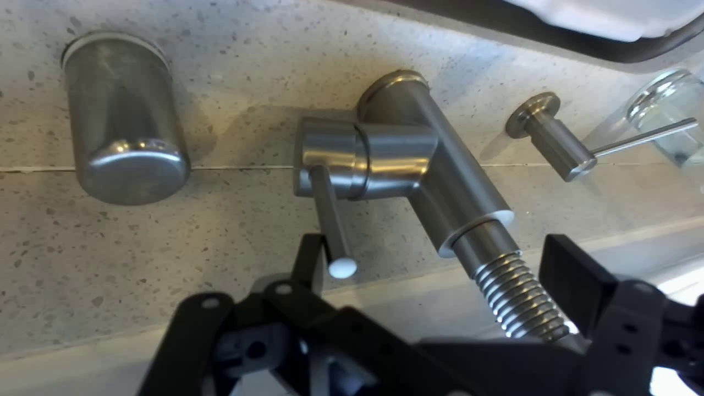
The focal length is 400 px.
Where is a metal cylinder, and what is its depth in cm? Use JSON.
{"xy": [129, 120], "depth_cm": 16.0}
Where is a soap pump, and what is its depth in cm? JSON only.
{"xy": [559, 143], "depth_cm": 34.1}
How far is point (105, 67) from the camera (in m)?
0.169
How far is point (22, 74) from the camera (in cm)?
17.8
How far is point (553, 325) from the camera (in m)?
0.188
